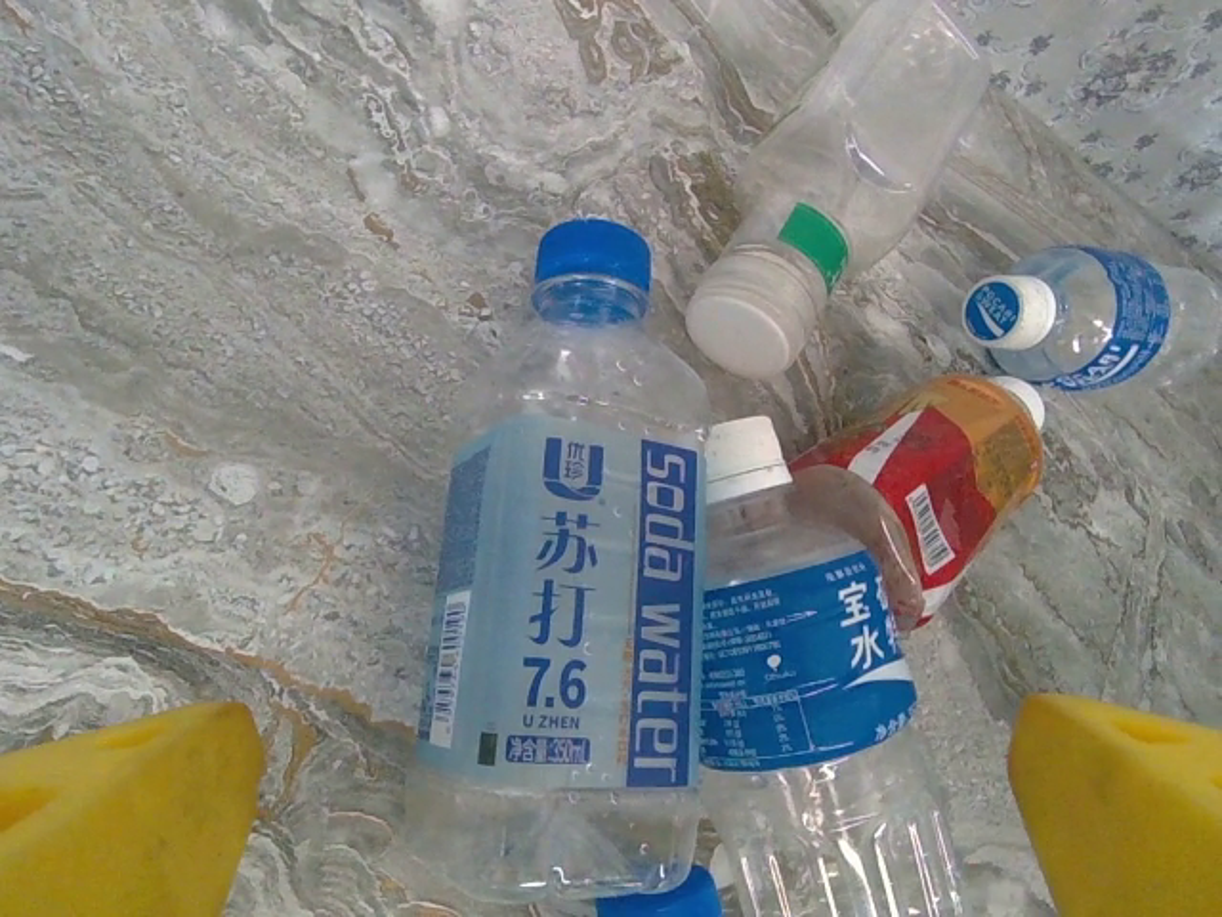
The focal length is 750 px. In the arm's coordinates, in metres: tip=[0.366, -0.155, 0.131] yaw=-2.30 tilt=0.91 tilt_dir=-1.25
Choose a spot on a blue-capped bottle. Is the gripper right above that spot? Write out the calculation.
Blue-capped bottle: at (558, 749)
Where the gripper would land: (434, 724)
Error right in the image: about 0.019 m
Error up in the image: about -0.005 m
Image right, in the arm's axes = (cos(yaw), sin(yaw)) = (cos(-2.30), sin(-2.30)) = (-0.666, -0.746)
Image up, in the arm's axes = (-sin(yaw), cos(yaw)) = (0.746, -0.666)
Move = error right * image right + error up * image up = 0.019 * (-0.666, -0.746) + (-0.005) * (0.746, -0.666) = (-0.016, -0.011) m
Target = tip + move = (0.366, -0.155) + (-0.016, -0.011) = (0.350, -0.166) m
Distance to move = sqrt((-0.016)^2 + (-0.011)^2) = 0.019 m
Lined up (within 0.02 m)? 0.019 < 0.02, so yes
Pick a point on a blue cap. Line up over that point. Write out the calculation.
Blue cap: at (579, 247)
Where the gripper would land: (434, 724)
Error right in the image: about 0.026 m
Error up in the image: about 0.117 m
Image right, in the arm's axes = (cos(yaw), sin(yaw)) = (cos(-2.30), sin(-2.30)) = (-0.666, -0.746)
Image up, in the arm's axes = (-sin(yaw), cos(yaw)) = (0.746, -0.666)
Move = error right * image right + error up * image up = 0.026 * (-0.666, -0.746) + 0.117 * (0.746, -0.666) = (0.070, -0.097) m
Target = tip + move = (0.366, -0.155) + (0.070, -0.097) = (0.436, -0.252) m
Distance to move = sqrt(0.070^2 + (-0.097)^2) = 0.120 m
Lined up already (within 0.02 m)? 0.120 >= 0.02, so no
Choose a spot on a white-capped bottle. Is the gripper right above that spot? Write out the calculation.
White-capped bottle: at (1079, 319)
Where the gripper would land: (434, 724)
Error right in the image: about 0.255 m
Error up in the image: about 0.156 m
Image right, in the arm's axes = (cos(yaw), sin(yaw)) = (cos(-2.30), sin(-2.30)) = (-0.666, -0.746)
Image up, in the arm's axes = (-sin(yaw), cos(yaw)) = (0.746, -0.666)
Move = error right * image right + error up * image up = 0.255 * (-0.666, -0.746) + 0.156 * (0.746, -0.666) = (-0.053, -0.294) m
Target = tip + move = (0.366, -0.155) + (-0.053, -0.294) = (0.313, -0.449) m
Distance to move = sqrt((-0.053)^2 + (-0.294)^2) = 0.299 m
Lined up (within 0.02 m)? 0.299 >= 0.02, so no
